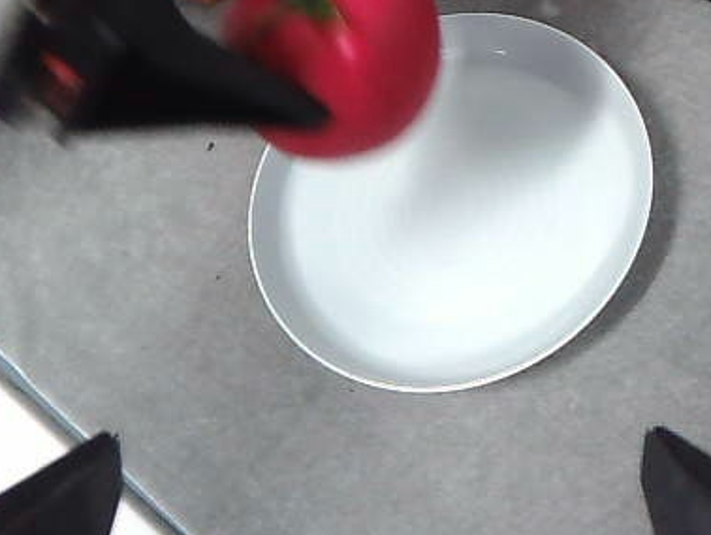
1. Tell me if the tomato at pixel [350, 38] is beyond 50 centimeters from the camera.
No.
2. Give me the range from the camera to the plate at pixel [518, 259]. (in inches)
~14.5 inches.
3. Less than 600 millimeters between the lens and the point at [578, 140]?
Yes.
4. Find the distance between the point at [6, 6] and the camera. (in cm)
~55.4 centimeters.
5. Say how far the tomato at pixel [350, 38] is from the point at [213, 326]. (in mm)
~202 millimeters.
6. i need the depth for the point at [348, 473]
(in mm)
~365 millimeters.
